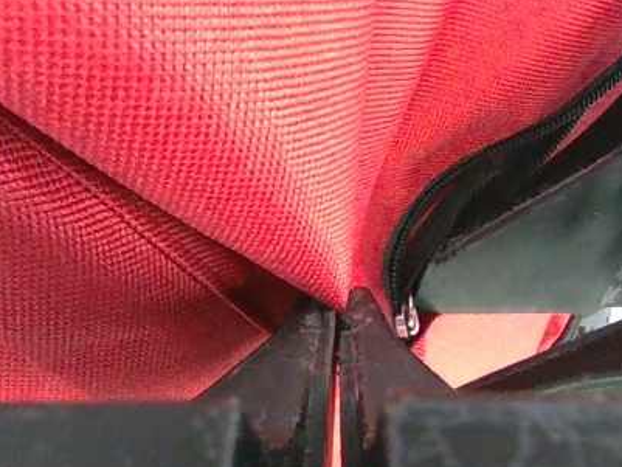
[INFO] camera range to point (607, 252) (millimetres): 176
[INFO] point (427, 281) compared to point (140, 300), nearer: point (140, 300)
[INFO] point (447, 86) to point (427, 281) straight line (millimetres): 53
